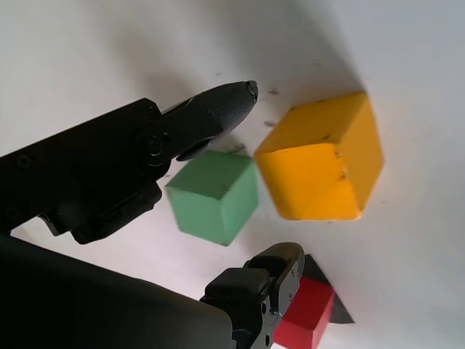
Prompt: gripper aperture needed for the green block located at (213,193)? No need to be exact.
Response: 67 millimeters

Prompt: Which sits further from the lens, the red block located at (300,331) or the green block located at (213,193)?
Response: The red block

